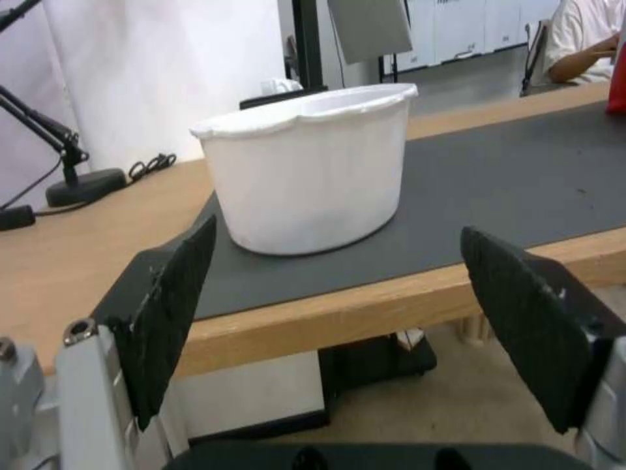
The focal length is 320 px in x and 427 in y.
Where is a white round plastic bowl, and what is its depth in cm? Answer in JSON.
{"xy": [307, 167], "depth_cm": 27.3}
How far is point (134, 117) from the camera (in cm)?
82.1
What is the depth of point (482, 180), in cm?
40.5
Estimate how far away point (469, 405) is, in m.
1.097
